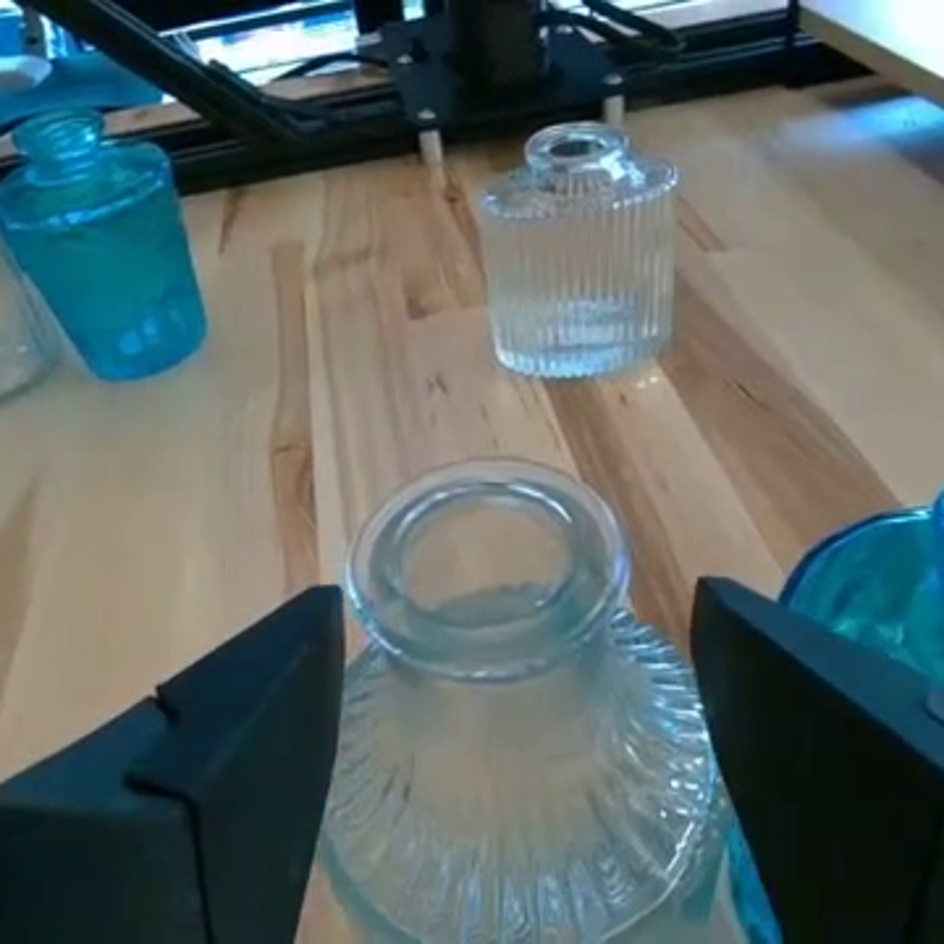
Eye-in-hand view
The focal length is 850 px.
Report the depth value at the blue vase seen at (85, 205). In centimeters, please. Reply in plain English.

The distance between the lens and the blue vase seen at (85, 205) is 31.1 centimeters.

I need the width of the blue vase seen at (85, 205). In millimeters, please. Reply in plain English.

The real-world width of the blue vase seen at (85, 205) is close to 63 millimeters.

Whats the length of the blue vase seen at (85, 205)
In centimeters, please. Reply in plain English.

From one end to the other, the blue vase seen at (85, 205) is roughly 10.5 centimeters.

